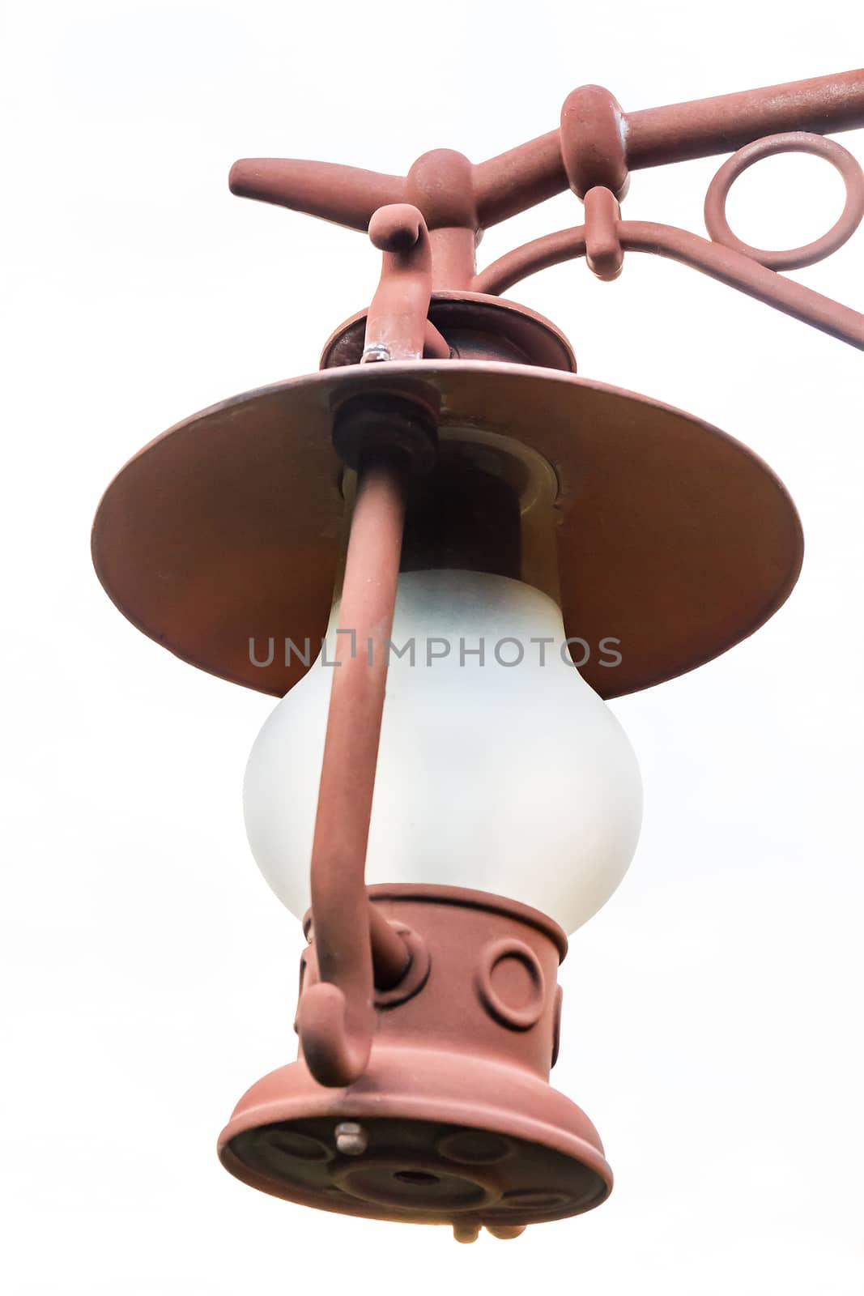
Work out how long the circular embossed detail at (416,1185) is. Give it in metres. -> I'd put the circular embossed detail at (416,1185) at 0.11 m.
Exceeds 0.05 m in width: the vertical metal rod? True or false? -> False.
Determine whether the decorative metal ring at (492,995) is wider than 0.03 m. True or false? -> True.
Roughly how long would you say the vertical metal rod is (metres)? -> Roughly 0.37 m.
